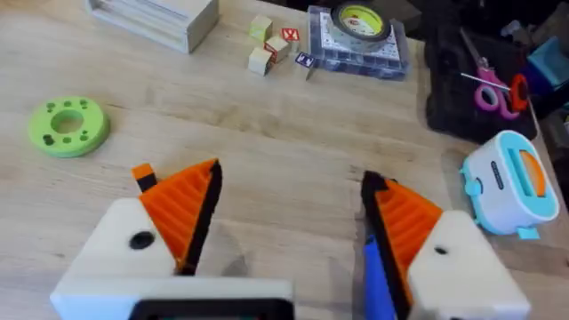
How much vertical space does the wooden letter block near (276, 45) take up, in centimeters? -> ~3.2 cm
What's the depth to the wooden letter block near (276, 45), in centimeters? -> ~55.1 cm
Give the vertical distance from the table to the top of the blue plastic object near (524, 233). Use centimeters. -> ~6.7 cm
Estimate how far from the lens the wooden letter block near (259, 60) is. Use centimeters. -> ~52.9 cm
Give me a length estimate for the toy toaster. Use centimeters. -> ~14.0 cm
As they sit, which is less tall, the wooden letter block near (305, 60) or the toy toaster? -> the wooden letter block
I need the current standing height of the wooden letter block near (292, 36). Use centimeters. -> ~3.0 cm
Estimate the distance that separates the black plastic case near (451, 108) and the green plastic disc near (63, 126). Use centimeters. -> ~56.7 cm
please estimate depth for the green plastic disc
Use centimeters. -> ~43.2 cm
